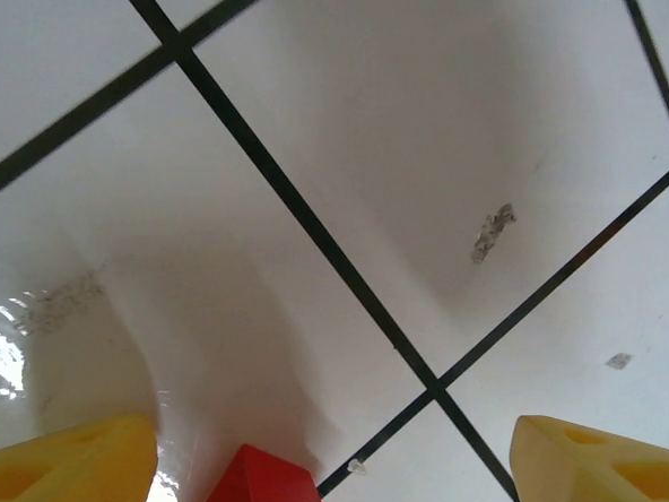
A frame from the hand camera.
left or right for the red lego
left
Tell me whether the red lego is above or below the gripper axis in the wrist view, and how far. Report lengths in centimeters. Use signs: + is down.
+0.9
